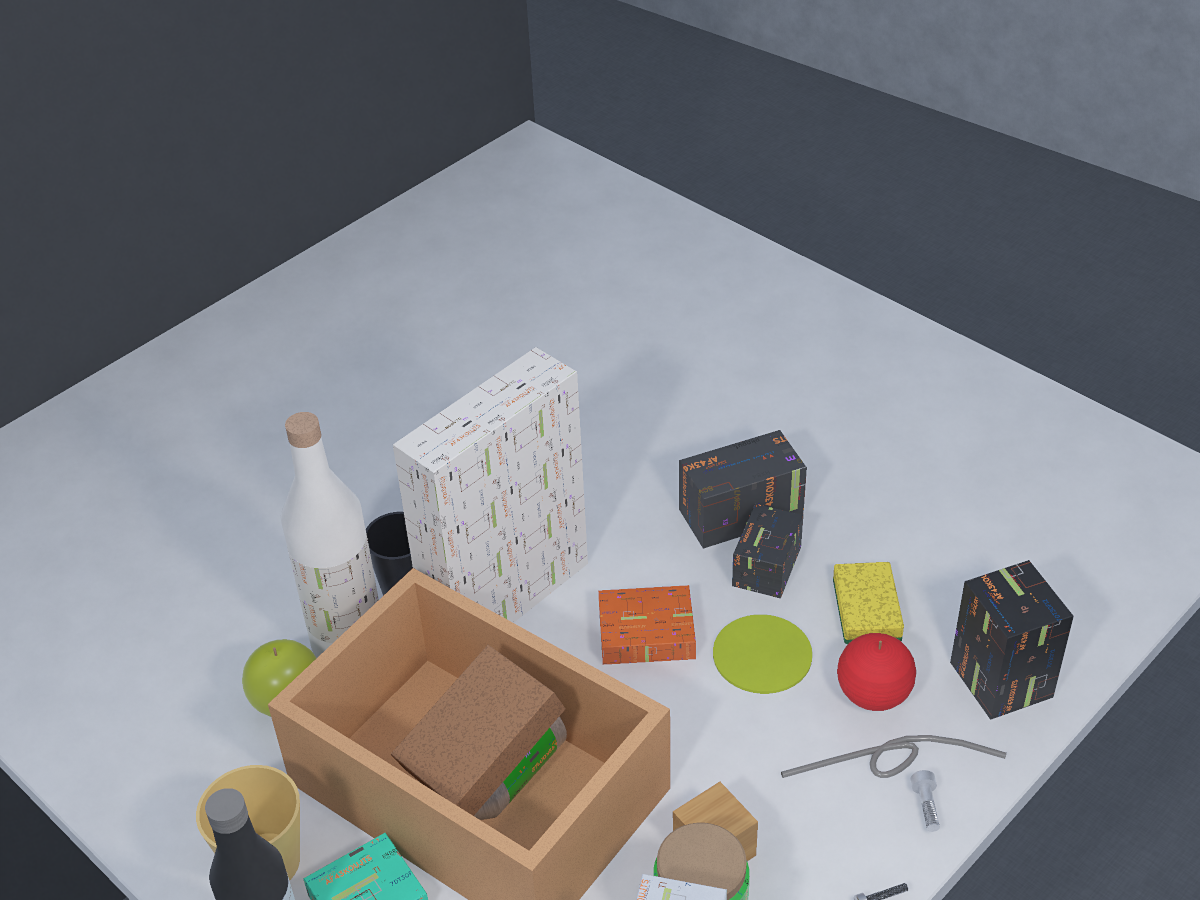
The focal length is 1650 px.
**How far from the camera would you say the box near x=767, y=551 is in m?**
1.68 metres.

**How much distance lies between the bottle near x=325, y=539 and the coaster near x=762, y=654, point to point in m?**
0.45 metres.

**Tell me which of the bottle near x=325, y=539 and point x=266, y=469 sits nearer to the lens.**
The bottle near x=325, y=539.

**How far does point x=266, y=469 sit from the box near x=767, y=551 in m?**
0.59 metres.

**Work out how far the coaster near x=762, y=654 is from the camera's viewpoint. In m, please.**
1.65 metres.

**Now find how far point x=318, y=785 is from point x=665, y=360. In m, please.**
0.71 metres.

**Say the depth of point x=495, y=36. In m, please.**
2.26 metres.

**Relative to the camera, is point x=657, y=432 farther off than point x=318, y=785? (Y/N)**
Y.

